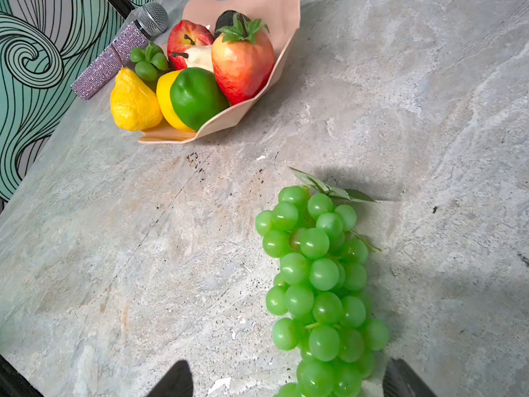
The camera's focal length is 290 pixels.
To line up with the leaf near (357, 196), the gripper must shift right.
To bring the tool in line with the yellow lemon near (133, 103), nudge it left.
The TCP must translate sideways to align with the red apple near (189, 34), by 12 centimeters to the left.
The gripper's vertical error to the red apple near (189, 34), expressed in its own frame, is 10 centimeters up.
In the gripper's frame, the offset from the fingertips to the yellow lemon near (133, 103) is 16 centimeters to the left, 4 centimeters up and 27 centimeters forward.
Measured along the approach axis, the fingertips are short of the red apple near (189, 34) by 35 centimeters.
